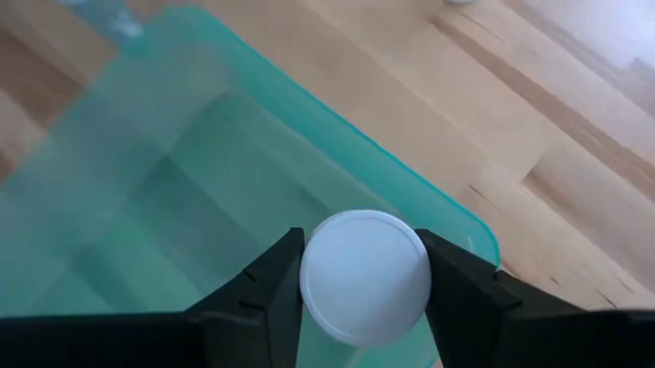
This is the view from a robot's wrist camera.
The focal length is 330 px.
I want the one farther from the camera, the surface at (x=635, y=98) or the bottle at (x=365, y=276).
The surface at (x=635, y=98).
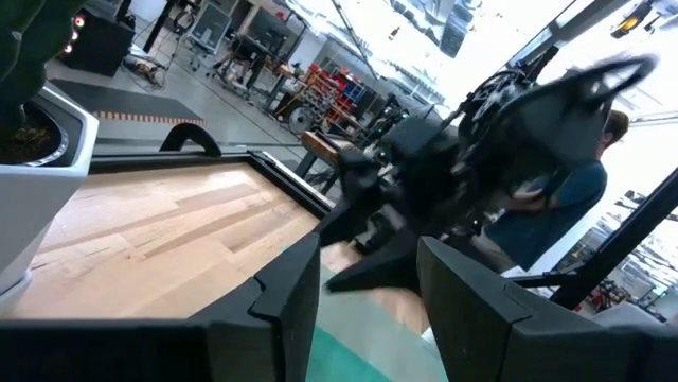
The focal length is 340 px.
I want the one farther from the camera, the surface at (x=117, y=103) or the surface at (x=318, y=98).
The surface at (x=318, y=98).
